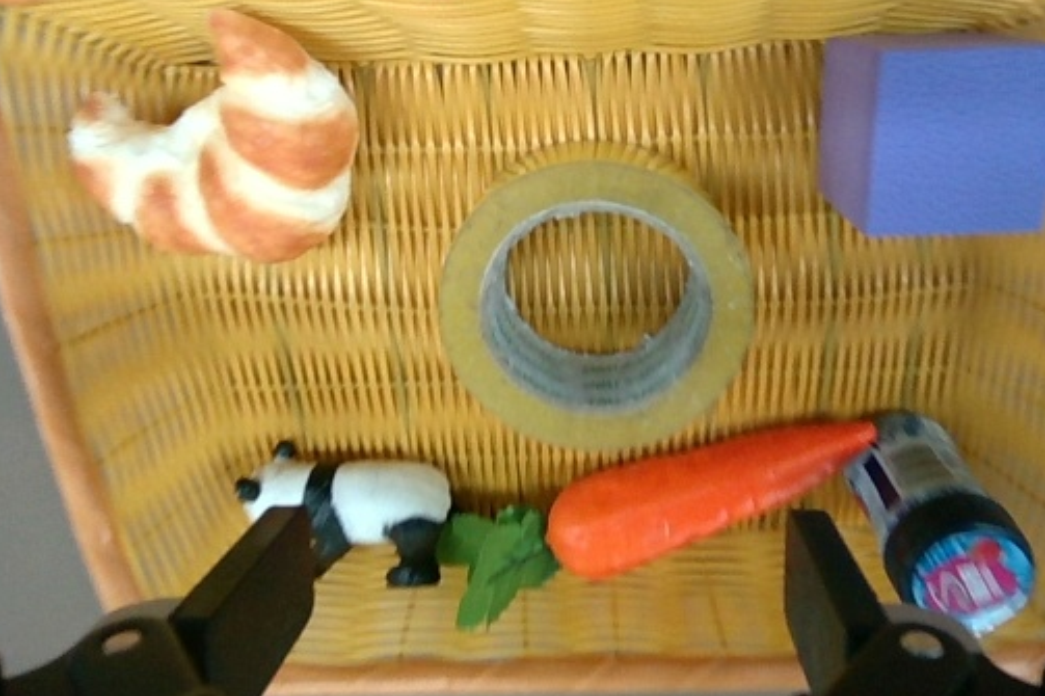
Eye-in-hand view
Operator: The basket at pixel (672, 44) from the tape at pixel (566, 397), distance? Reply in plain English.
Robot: About 139 mm.
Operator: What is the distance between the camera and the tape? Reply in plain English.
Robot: The camera is 305 mm from the tape.
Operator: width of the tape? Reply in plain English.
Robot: Approximately 111 mm.
